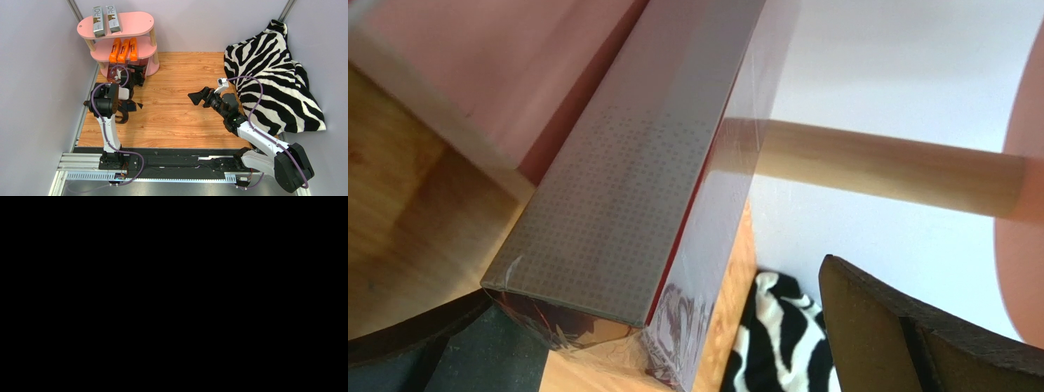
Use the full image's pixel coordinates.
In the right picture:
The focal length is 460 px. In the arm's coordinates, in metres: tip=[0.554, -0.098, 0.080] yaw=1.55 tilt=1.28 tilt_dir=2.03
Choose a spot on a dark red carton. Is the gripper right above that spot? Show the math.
Dark red carton: pixel (659, 152)
Where the gripper would land: (690, 266)
Gap right in the image ≈ -0.020 m
Gap up in the image ≈ 0.045 m
Image right, in the arm's axes = (cos(yaw), sin(yaw)) = (cos(1.55), sin(1.55)) = (0.021, 1.000)
Image up, in the arm's axes = (-sin(yaw), cos(yaw)) = (-1.000, 0.021)
Move = gap right × image right + gap up × image up = -0.020 × (0.021, 1.000) + 0.045 × (-1.000, 0.021) = (-0.045, -0.019) m
Goal = tip + move = (0.554, -0.098) + (-0.045, -0.019) = (0.509, -0.117) m
Distance to move = √((-0.045)² + (-0.019)²) = 0.049 m
Lined up (within 0.02 m)? 0.049 ≥ 0.02, so no
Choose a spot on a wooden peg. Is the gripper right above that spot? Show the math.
Wooden peg: pixel (890, 167)
Where the gripper would land: (690, 266)
Gap right in the image ≈ 0.100 m
Gap up in the image ≈ 0.010 m
Image right, in the arm's axes = (cos(yaw), sin(yaw)) = (cos(1.55), sin(1.55)) = (0.021, 1.000)
Image up, in the arm's axes = (-sin(yaw), cos(yaw)) = (-1.000, 0.021)
Move = gap right × image right + gap up × image up = 0.100 × (0.021, 1.000) + 0.010 × (-1.000, 0.021) = (-0.008, 0.100) m
Goal = tip + move = (0.554, -0.098) + (-0.008, 0.100) = (0.546, 0.002) m
Distance to move = √((-0.008)² + 0.100²) = 0.100 m
Lined up (within 0.02 m)? 0.100 ≥ 0.02, so no
